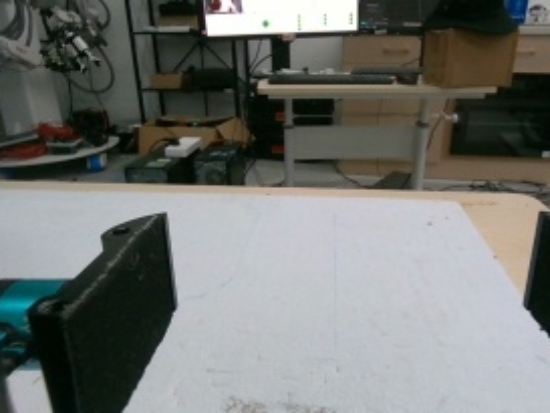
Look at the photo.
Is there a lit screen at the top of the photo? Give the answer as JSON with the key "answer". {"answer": "yes"}
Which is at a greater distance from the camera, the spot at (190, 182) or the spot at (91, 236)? the spot at (190, 182)
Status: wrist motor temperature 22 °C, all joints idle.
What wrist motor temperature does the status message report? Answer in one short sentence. The wrist motor temperature is 22 °C.
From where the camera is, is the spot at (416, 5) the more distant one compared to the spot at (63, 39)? no
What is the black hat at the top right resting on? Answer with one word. Box
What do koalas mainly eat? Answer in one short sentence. Koalas mainly eat eucalyptus leaves.
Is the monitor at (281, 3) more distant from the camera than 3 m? no
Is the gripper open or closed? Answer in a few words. It is open.
